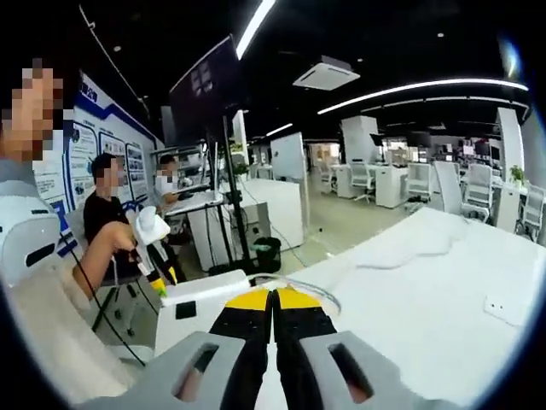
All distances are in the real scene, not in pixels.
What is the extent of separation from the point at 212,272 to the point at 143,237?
1466 mm

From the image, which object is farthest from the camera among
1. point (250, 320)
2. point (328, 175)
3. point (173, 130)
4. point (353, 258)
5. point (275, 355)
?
point (328, 175)

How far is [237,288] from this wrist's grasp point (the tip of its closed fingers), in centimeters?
30.3

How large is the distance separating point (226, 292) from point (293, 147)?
2166 mm

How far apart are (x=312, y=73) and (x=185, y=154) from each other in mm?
3516

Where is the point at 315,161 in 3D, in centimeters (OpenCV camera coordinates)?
(116.1, -125.1, 468.1)

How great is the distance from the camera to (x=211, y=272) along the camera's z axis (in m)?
1.645

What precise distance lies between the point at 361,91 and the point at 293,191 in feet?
10.979

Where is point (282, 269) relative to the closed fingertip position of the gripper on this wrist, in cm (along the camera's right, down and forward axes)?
(8.9, 54.2, 154.8)

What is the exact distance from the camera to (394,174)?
2.750 m

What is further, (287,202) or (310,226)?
(310,226)

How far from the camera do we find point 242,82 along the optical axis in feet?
1.841

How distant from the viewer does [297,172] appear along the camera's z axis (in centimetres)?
228.5

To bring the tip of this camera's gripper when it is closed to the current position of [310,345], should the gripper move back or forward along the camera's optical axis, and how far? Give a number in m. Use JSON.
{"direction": "back", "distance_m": 0.079}

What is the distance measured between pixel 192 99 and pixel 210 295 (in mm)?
881

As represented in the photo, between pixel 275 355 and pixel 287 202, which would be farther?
pixel 287 202

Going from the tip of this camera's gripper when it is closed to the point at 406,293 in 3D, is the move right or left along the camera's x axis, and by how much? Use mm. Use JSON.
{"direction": "right", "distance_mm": 273}

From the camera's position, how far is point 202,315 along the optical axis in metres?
0.301

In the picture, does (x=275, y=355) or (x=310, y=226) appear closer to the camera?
(x=275, y=355)

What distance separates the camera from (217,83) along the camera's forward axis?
604 mm

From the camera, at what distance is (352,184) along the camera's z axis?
141.02 inches

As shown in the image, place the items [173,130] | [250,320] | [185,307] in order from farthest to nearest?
[173,130] → [185,307] → [250,320]

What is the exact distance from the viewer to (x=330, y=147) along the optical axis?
4.816 metres

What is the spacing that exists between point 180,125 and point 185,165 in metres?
3.721

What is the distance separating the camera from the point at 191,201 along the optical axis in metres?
0.860

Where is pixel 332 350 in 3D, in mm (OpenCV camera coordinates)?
(22, 52, 48)

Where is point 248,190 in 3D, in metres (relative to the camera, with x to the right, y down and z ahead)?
(-0.267, -0.201, 2.007)
